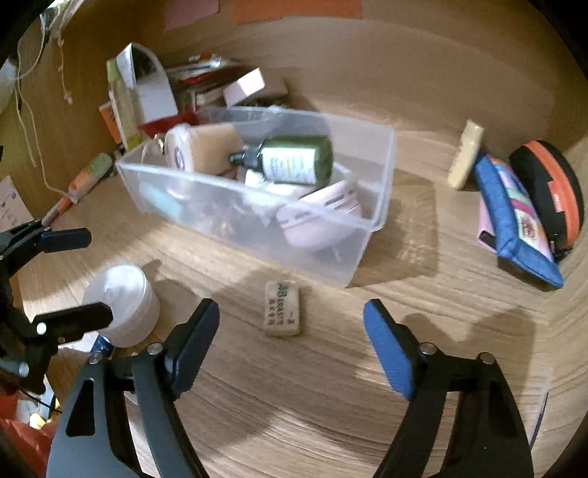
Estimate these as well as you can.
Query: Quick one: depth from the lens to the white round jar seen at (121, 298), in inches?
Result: The camera is 5.0 inches from the white round jar seen at (121, 298).
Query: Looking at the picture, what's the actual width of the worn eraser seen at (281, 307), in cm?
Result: 2.4 centimetres wide.
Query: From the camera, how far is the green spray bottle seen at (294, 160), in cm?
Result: Around 16.0 centimetres.
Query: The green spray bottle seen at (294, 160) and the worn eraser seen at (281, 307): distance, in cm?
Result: About 10.5 centimetres apart.
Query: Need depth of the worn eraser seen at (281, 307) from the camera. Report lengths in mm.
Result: About 150 millimetres.
